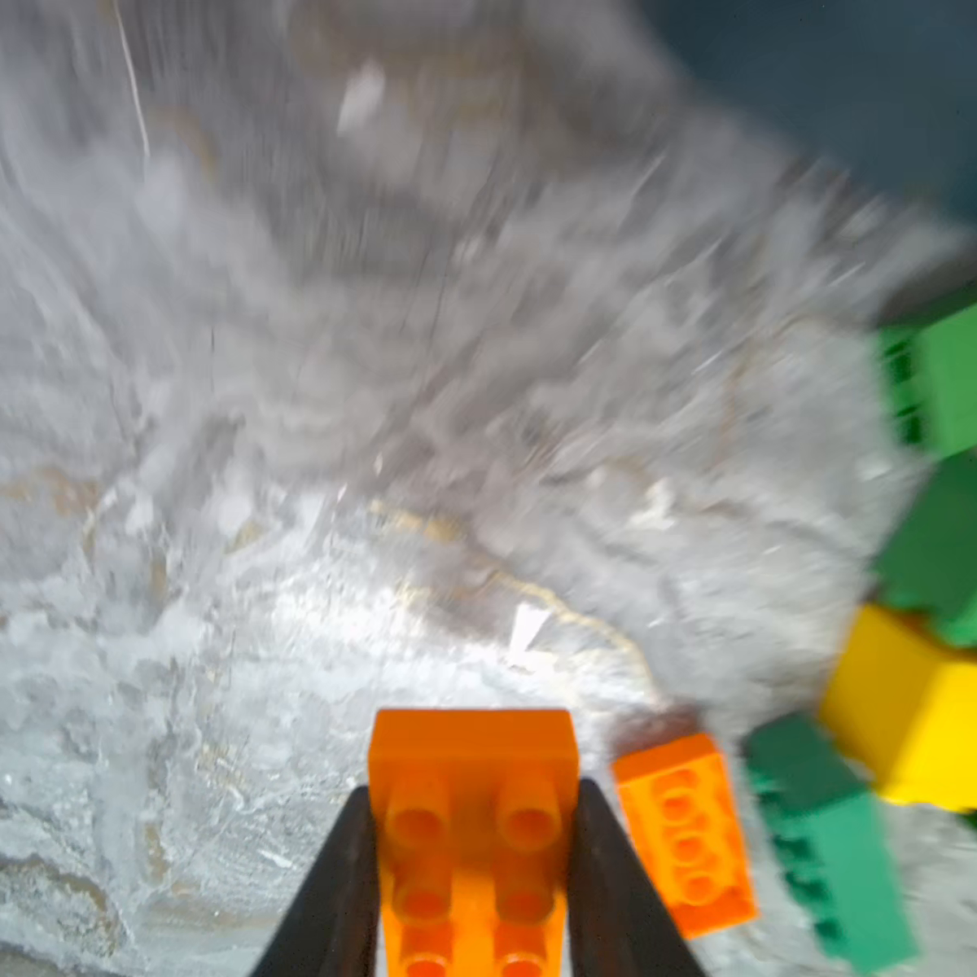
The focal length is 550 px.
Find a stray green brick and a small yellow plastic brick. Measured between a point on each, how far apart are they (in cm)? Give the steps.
Stray green brick: pixel (815, 802), depth ~ 14.6 cm
Small yellow plastic brick: pixel (939, 717), depth ~ 13.8 cm
Gap across the image ~ 3.6 cm
Depth gap = 14.6 - 13.8 = 0.8 cm
Straight-line distance = sqrt(gap across the image**2 + depth gap**2) = sqrt(3.6**2 + 0.8**2) = 3.7 cm
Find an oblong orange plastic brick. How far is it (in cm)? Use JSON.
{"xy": [674, 788], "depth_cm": 16.3}
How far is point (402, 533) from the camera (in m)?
0.152
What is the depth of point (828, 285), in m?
0.137
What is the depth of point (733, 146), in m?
0.128
